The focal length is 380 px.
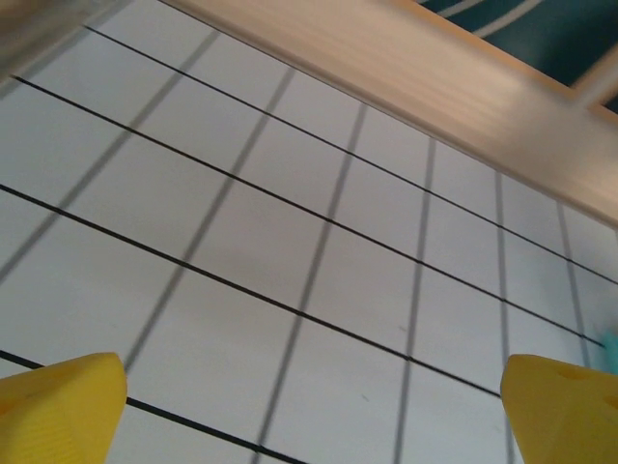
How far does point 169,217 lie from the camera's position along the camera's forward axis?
12.22 inches

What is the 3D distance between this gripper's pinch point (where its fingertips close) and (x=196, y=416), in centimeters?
18.8

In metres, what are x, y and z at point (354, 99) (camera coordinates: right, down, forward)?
(0.060, -0.169, 0.478)

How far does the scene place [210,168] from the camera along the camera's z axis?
35.0 centimetres

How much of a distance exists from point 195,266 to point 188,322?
45mm

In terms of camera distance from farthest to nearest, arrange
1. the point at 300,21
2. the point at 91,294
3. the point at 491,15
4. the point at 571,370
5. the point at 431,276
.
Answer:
the point at 300,21
the point at 491,15
the point at 431,276
the point at 91,294
the point at 571,370

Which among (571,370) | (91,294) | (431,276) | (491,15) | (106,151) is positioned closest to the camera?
(571,370)

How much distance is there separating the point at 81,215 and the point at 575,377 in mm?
311

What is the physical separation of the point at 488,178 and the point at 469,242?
12.2 centimetres

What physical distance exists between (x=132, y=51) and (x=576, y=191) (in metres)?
0.594

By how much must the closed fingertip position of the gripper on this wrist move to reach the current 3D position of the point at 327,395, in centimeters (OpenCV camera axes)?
(1.4, 8.5, 18.7)

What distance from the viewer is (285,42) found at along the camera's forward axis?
482 mm

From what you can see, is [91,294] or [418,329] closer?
[91,294]

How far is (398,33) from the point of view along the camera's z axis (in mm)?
444

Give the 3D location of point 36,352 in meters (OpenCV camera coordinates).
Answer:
(-0.167, 0.073, 0.233)

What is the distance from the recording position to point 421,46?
448 millimetres

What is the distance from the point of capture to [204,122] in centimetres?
37.6

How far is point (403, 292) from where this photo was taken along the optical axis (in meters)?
0.352

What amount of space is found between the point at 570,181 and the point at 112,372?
0.612m

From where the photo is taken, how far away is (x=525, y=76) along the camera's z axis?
445 millimetres

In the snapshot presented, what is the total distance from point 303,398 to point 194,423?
76 mm

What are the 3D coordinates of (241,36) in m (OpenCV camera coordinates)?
(-0.081, -0.245, 0.470)

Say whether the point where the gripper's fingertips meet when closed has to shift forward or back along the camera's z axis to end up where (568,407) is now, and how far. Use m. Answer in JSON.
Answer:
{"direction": "back", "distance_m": 0.022}

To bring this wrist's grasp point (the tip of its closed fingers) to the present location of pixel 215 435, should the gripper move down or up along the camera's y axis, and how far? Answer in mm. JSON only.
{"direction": "down", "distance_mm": 95}

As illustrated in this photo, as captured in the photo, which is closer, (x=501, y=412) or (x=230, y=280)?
(x=230, y=280)

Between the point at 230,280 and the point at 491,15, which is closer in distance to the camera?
the point at 230,280

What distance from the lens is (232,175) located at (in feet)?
1.164
